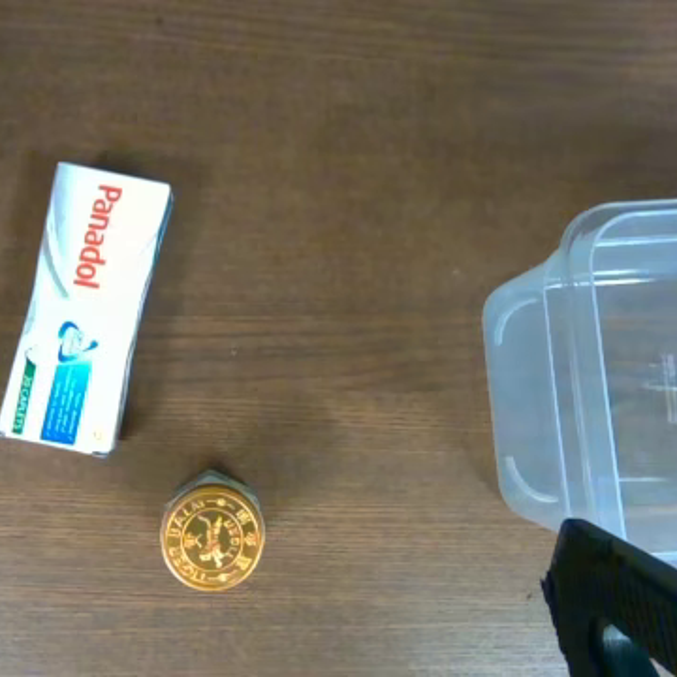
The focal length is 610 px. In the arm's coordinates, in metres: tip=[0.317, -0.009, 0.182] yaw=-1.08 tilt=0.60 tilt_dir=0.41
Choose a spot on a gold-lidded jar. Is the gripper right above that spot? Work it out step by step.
Gold-lidded jar: pixel (213, 527)
Where the gripper would land: (234, 471)
Offset right in the image: about -0.009 m
Offset up in the image: about -0.018 m
Image right, in the arm's axes = (cos(yaw), sin(yaw)) = (cos(-1.08), sin(-1.08)) = (0.471, -0.882)
Image up, in the arm's axes = (-sin(yaw), cos(yaw)) = (0.882, 0.471)
Move = offset right * image right + offset up * image up = -0.009 * (0.471, -0.882) + (-0.018) * (0.882, 0.471) = (-0.020, -0.001) m
Target = tip + move = (0.317, -0.009) + (-0.020, -0.001) = (0.297, -0.010) m
Distance to move = sqrt((-0.020)^2 + (-0.001)^2) = 0.02002 m
Lined up (within 0.02 m)? 0.02002 >= 0.02, so no
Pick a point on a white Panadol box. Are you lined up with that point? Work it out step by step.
White Panadol box: pixel (110, 207)
Where the gripper would land: (234, 471)
Offset right in the image: about -0.057 m
Offset up in the image: about 0.114 m
Image right, in the arm's axes = (cos(yaw), sin(yaw)) = (cos(-1.08), sin(-1.08)) = (0.471, -0.882)
Image up, in the arm's axes = (-sin(yaw), cos(yaw)) = (0.882, 0.471)
Move = offset right * image right + offset up * image up = -0.057 * (0.471, -0.882) + 0.114 * (0.882, 0.471) = (0.074, 0.104) m
Target = tip + move = (0.317, -0.009) + (0.074, 0.104) = (0.391, 0.095) m
Distance to move = sqrt(0.074^2 + 0.104^2) = 0.128 m
Lined up (within 0.02 m)? 0.128 >= 0.02, so no
